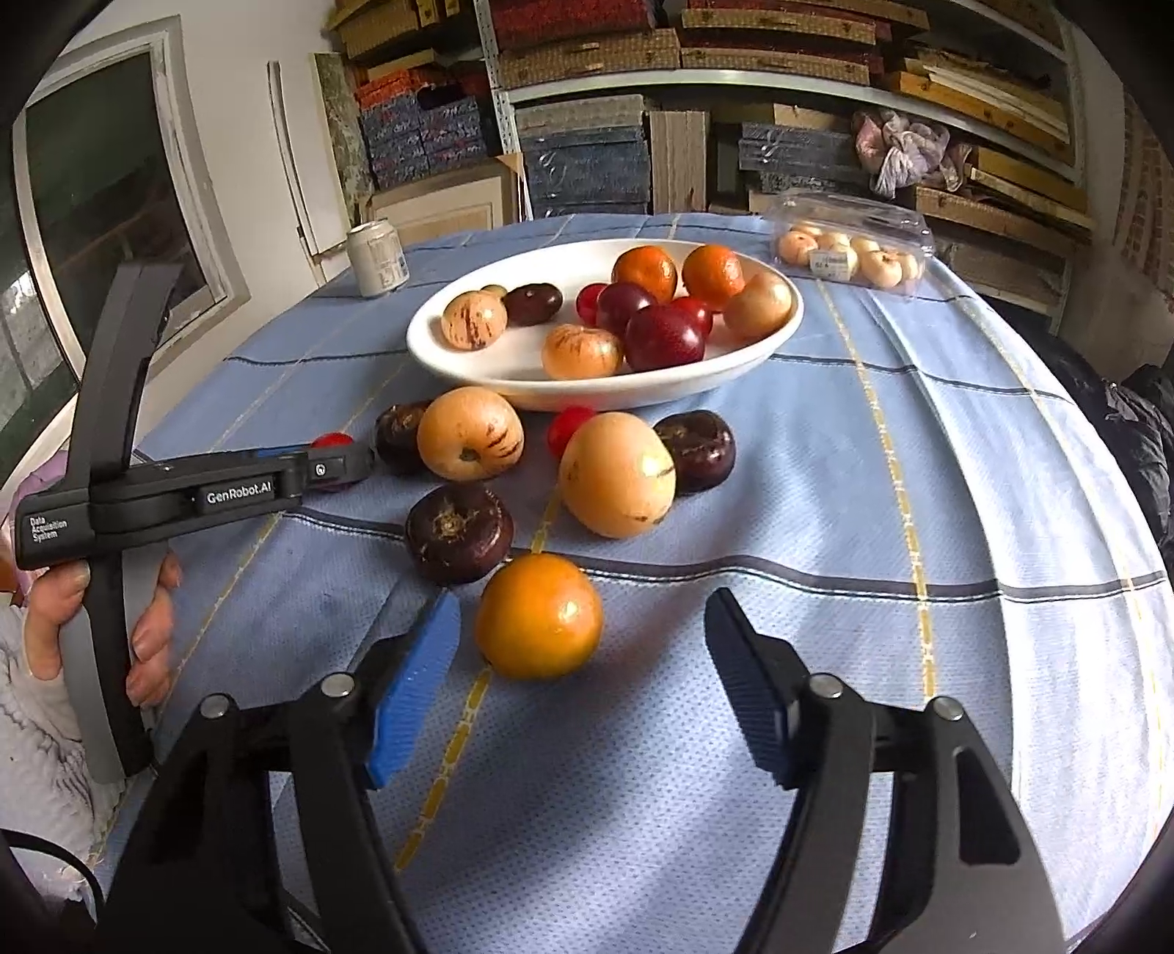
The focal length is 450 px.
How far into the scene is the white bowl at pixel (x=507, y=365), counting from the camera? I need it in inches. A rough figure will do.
11 inches
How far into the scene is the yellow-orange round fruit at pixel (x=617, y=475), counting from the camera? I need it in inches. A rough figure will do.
6 inches
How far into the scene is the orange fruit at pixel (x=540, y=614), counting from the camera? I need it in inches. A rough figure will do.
5 inches
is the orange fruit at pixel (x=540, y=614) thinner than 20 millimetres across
no
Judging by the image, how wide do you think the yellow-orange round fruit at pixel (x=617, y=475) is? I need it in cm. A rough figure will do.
4 centimetres
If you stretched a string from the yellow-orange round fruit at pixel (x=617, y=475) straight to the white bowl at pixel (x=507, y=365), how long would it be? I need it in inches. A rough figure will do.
6 inches
